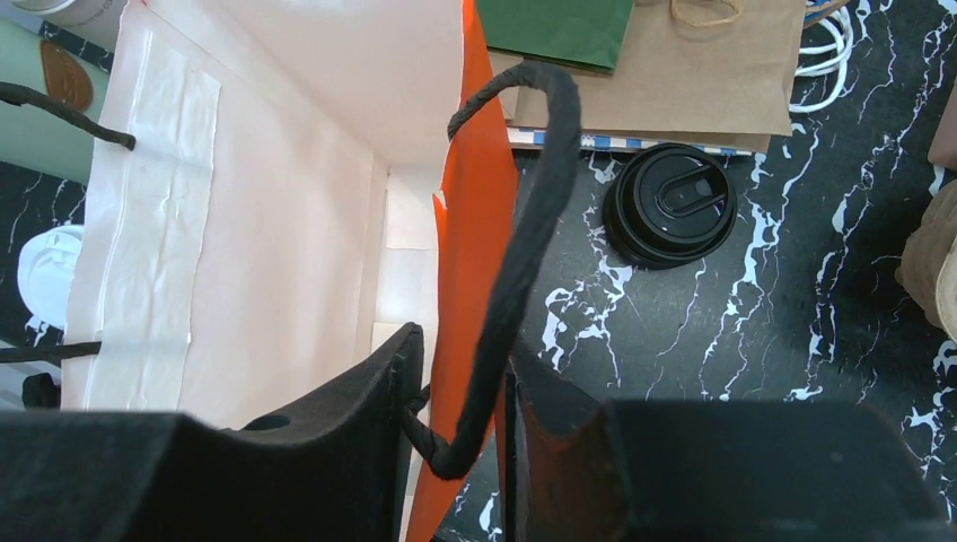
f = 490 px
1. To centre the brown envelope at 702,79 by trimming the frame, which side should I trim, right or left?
Left.
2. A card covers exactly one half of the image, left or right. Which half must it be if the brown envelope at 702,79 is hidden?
Right.
